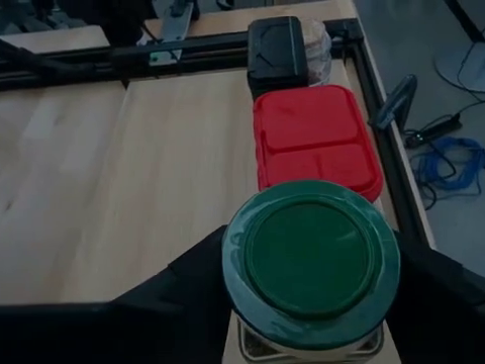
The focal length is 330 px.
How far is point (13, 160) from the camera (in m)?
0.470
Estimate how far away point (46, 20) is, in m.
2.127
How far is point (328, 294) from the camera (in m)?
0.073
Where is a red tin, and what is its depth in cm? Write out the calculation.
Pixel: (319, 137)
Edges: (256, 143), (372, 143)
Size in the image = 372 - 256 = 116 px
Actual size ~ 4.9 cm
Distance = focal length * actual size / size in the image = 330 * 4.9 / 116 = 13.9 cm
